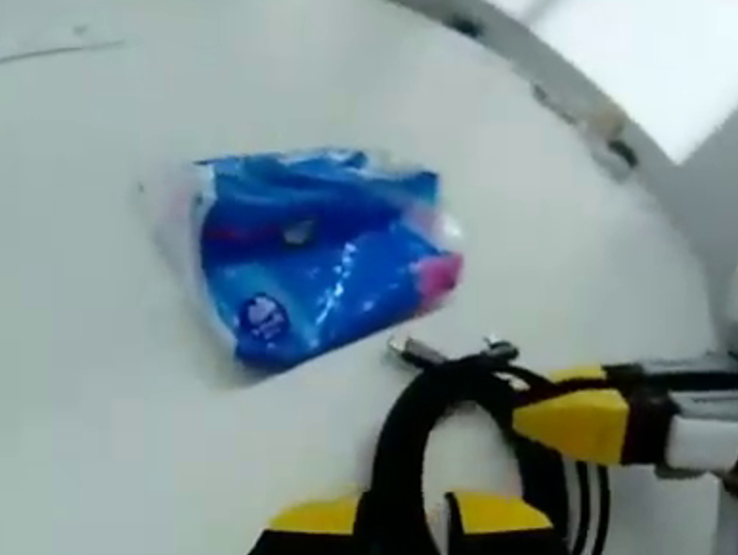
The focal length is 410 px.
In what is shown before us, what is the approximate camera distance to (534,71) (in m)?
1.908

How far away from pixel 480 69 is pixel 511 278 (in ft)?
2.337

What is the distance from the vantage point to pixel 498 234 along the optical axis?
286 millimetres

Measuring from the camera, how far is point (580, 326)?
10.53 inches

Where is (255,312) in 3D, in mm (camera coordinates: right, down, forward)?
(-39, 11, 134)

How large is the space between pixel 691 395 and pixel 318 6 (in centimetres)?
64.3

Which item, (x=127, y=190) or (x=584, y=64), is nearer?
(x=127, y=190)

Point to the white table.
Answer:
[52,232]

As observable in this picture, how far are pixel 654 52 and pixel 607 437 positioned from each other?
87.26 inches

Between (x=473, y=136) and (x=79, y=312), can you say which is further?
(x=473, y=136)

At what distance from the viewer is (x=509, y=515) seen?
0.081 meters

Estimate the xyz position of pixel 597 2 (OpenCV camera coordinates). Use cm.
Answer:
(115.6, -151.5, 154.6)

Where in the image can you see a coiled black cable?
[406, 423]

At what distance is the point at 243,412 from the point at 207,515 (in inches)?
1.42

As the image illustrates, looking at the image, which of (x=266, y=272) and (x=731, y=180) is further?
(x=731, y=180)

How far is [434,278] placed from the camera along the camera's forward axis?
0.189m

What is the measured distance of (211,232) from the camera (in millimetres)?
122

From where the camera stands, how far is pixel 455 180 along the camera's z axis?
1.015 feet

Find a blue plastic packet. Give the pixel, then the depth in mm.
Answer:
(316,251), 166 mm

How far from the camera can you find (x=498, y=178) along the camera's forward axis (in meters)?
0.364
